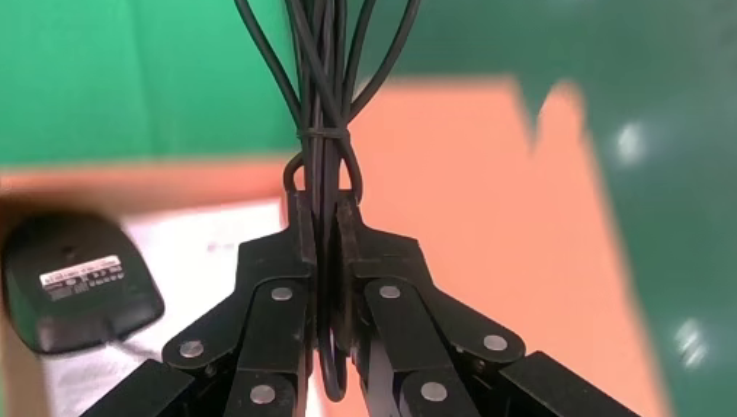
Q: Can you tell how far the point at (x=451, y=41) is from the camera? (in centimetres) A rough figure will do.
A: About 57cm.
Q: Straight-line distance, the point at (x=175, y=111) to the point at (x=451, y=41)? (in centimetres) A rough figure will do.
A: About 28cm.
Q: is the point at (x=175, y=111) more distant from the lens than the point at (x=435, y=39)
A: No.
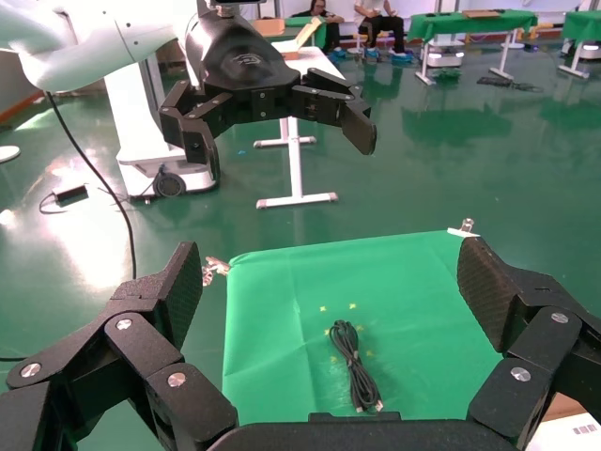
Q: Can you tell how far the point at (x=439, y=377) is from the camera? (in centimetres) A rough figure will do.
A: About 66cm.
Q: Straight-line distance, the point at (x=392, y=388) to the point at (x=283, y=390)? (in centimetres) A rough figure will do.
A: About 18cm.
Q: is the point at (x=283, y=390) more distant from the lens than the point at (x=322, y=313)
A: No.
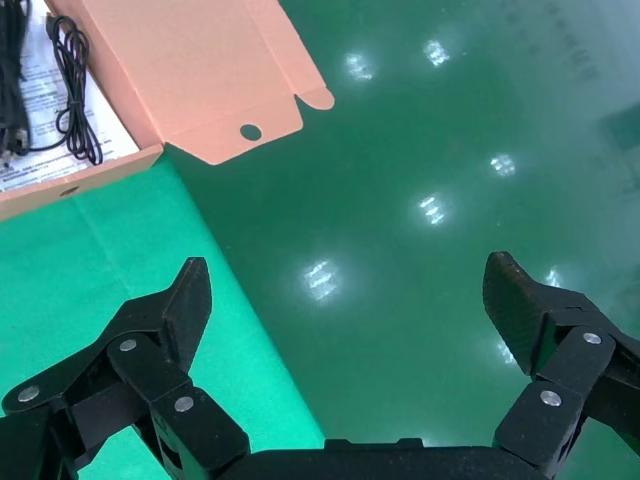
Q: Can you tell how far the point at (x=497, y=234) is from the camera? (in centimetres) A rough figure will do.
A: About 71cm.
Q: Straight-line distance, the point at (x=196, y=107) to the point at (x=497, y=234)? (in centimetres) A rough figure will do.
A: About 50cm.
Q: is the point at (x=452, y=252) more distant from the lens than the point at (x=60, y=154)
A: Yes.
